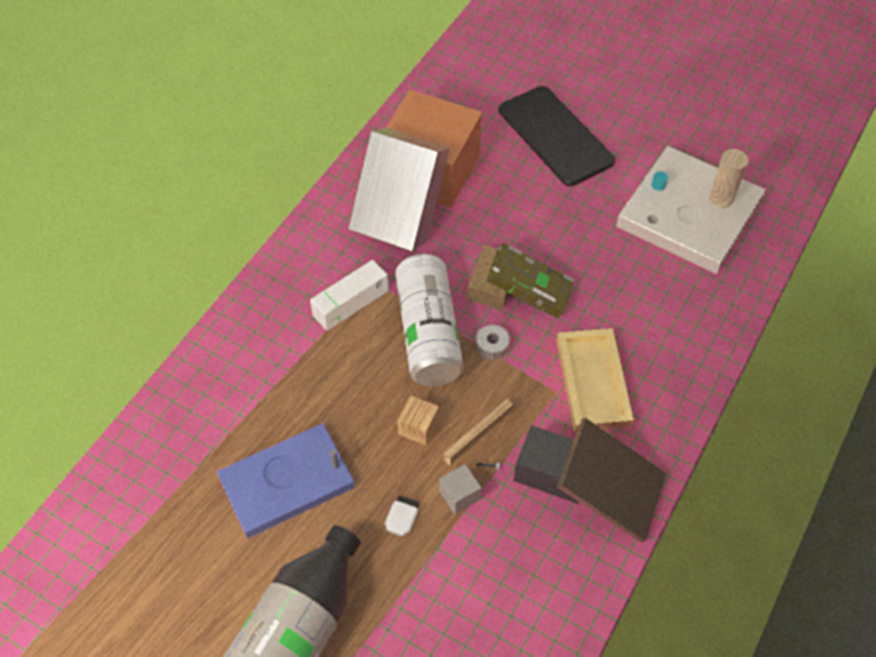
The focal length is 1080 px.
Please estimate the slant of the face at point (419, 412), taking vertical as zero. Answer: 90 deg
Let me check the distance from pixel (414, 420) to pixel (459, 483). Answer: 8 cm
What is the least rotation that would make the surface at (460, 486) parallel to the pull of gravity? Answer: 90 deg
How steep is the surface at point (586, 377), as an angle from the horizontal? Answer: 0 deg
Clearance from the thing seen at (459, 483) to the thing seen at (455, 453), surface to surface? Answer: 2 cm
